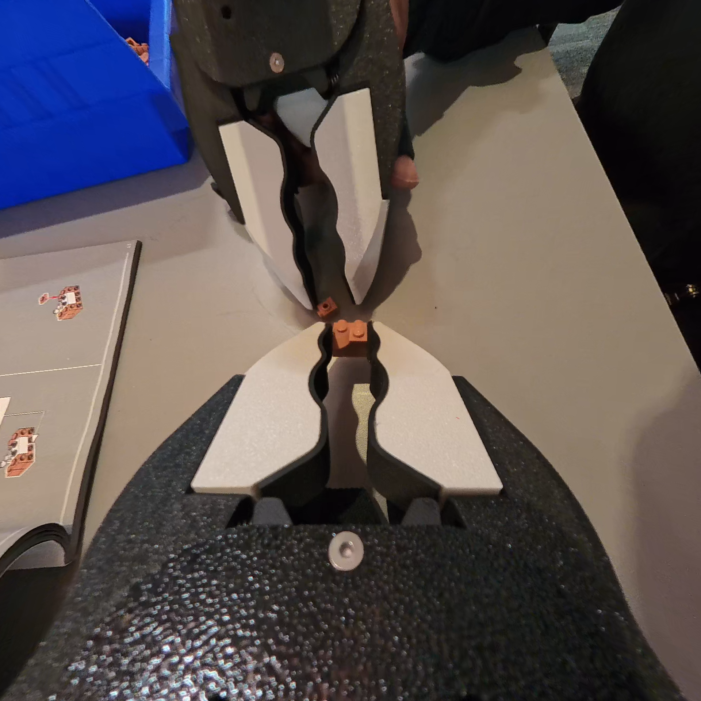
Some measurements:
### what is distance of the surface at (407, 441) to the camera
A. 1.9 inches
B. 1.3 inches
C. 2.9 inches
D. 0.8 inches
C

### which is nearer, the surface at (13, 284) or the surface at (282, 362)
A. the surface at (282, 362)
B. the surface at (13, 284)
A

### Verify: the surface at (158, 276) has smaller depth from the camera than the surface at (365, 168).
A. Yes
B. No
B

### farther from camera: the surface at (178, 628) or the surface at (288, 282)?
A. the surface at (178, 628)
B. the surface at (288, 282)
B

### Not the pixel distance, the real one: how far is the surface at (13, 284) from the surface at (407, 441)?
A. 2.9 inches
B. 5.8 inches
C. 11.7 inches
C

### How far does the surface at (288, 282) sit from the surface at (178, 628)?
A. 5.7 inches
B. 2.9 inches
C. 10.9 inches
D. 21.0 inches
A

